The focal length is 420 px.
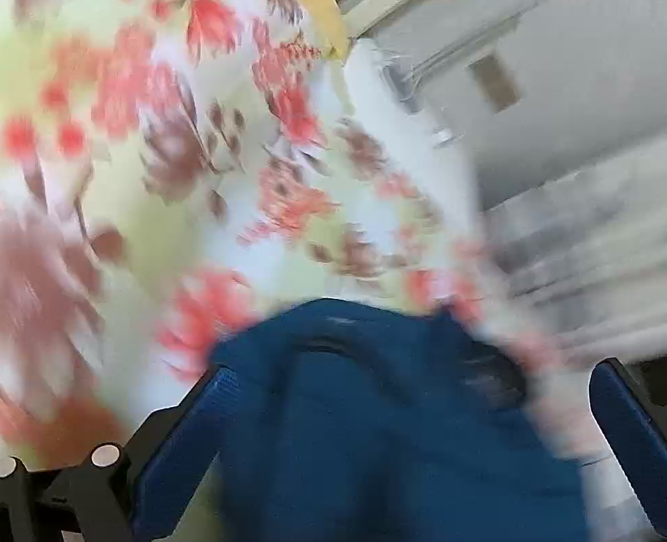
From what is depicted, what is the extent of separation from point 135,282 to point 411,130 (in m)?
0.882

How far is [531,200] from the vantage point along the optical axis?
100.2cm

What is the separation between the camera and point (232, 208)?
0.258 m

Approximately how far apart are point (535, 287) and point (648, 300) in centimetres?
30.4

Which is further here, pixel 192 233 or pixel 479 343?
pixel 479 343

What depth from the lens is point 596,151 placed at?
42.35 inches

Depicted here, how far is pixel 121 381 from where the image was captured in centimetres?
16.1

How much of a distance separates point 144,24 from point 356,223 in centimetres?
23.8

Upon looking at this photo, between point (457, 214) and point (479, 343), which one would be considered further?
point (457, 214)

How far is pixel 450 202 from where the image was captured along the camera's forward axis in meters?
0.951

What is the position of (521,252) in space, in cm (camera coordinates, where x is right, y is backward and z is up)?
(48.6, -101.4, 4.4)

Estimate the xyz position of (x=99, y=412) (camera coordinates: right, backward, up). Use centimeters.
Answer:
(-9.9, -14.6, -5.8)

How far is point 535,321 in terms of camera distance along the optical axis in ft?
2.078

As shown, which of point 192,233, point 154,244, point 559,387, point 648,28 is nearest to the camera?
point 154,244

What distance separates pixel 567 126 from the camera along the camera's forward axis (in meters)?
1.048

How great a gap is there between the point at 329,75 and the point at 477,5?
2.420 feet

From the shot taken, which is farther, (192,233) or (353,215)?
(353,215)

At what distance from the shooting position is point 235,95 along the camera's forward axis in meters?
0.258

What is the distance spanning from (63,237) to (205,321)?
0.095 metres

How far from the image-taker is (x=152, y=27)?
18.4cm

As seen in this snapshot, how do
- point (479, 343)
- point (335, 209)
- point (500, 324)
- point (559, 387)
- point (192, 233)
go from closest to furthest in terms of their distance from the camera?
1. point (192, 233)
2. point (335, 209)
3. point (479, 343)
4. point (500, 324)
5. point (559, 387)

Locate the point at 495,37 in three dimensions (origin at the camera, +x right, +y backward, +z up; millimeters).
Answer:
(402, -918, 616)

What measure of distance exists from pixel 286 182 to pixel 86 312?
7.79 inches
